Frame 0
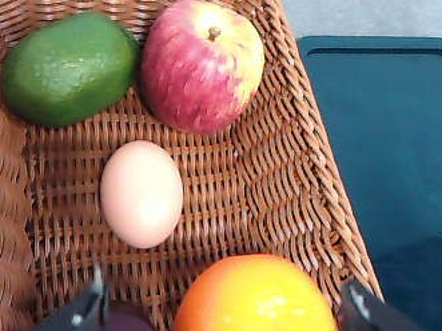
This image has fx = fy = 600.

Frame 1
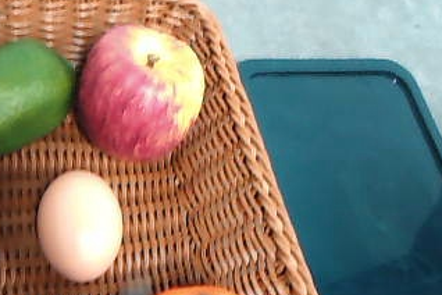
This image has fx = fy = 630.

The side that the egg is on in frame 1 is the left.
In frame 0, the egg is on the left.
